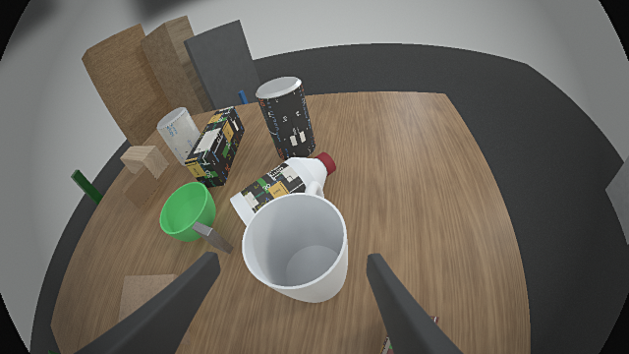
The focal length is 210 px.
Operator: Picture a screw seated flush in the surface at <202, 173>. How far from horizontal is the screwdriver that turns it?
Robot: 0°
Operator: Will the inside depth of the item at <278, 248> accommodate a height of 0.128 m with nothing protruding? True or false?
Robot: false
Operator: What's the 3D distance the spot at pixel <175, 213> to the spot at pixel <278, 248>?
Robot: 0.220 m
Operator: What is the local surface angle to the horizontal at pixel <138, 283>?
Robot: 0°
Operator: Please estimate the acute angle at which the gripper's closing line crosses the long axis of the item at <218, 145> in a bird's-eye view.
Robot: 89°
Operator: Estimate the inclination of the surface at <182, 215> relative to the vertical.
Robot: 89°
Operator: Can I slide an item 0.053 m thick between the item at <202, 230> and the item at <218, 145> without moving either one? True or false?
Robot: true
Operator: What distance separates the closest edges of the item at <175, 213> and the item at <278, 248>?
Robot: 0.128 m
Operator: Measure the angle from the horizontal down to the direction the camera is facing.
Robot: 46°
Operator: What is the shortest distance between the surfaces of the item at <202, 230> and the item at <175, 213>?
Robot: 0.023 m
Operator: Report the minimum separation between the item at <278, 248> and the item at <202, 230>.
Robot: 0.075 m
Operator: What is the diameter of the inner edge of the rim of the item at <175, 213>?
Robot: 0.090 m
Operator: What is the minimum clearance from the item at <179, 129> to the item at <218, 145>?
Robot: 0.035 m
